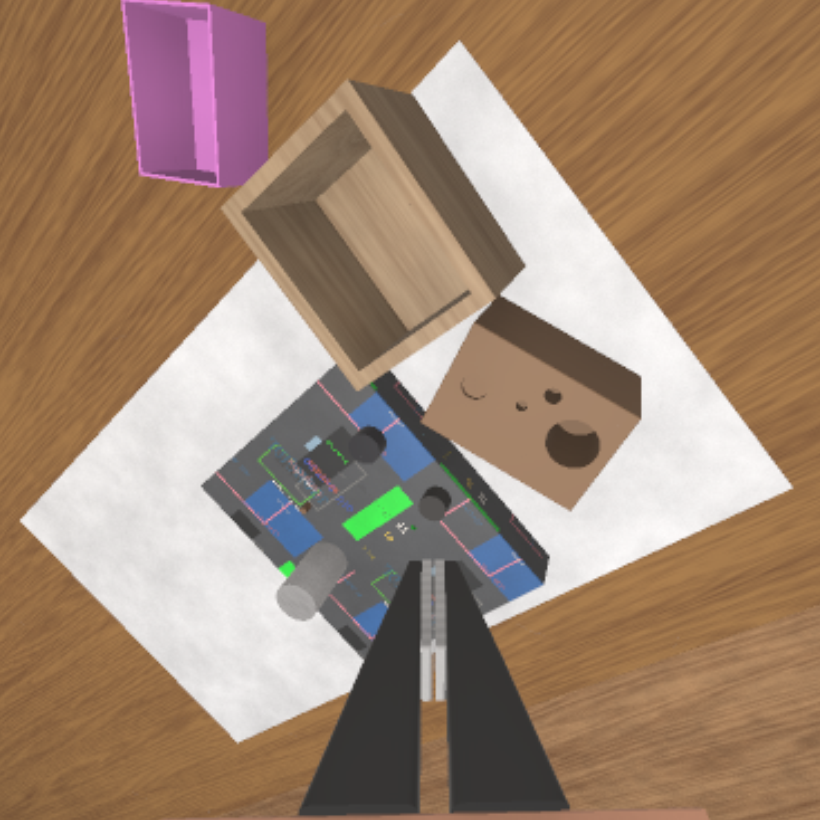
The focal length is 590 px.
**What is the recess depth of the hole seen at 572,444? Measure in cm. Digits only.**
4.1

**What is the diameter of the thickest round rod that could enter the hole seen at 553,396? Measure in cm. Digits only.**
0.9

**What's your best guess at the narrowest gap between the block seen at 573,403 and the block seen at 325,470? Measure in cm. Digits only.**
2.8

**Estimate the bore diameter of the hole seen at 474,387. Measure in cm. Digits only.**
1.4

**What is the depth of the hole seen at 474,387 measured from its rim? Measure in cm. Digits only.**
0.3

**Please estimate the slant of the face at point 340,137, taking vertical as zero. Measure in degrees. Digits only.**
0

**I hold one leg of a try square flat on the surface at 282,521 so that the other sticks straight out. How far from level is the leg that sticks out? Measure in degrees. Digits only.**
90

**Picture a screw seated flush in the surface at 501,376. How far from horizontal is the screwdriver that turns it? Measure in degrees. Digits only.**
90

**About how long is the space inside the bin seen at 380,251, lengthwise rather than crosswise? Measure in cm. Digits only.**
9.6

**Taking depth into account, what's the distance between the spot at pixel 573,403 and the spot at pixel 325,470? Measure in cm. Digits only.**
18.5

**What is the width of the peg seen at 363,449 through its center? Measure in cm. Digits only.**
2.1

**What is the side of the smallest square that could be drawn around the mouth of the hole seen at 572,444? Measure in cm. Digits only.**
2.8

